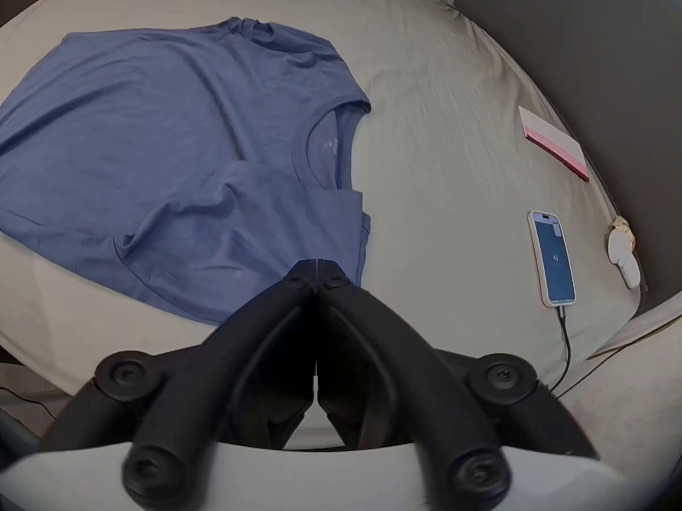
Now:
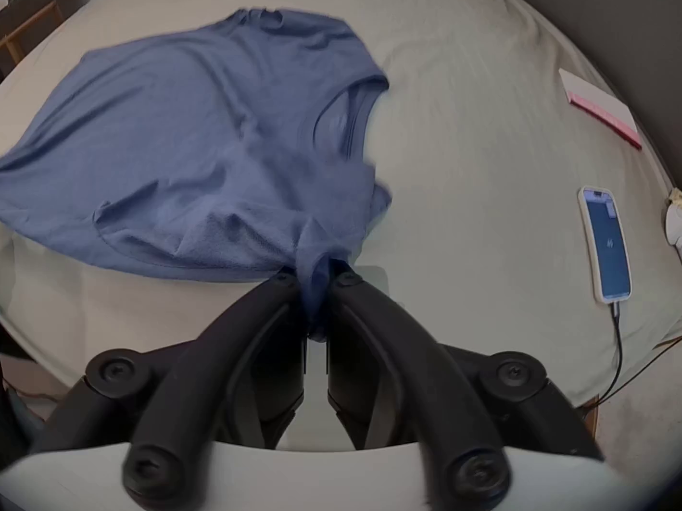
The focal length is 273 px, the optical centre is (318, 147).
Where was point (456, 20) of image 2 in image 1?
[429, 53]
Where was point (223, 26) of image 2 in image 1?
[214, 31]
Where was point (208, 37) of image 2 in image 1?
[199, 40]
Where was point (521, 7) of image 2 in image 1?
[489, 44]
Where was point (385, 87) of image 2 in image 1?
[367, 111]
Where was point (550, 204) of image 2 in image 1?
[504, 223]
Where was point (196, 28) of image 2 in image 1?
[186, 29]
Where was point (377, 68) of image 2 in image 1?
[361, 92]
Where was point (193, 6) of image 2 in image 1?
[180, 5]
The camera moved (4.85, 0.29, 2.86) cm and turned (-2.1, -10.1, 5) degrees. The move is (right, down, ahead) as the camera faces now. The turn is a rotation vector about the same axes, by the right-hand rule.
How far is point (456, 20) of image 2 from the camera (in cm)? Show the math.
In image 1: (429, 53)
Lens distortion: too large to triangulate
Estimated depth ≈ 53.5 cm
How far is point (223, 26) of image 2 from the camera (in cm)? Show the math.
In image 1: (214, 31)
Lens distortion: too large to triangulate
Estimated depth ≈ 48.5 cm
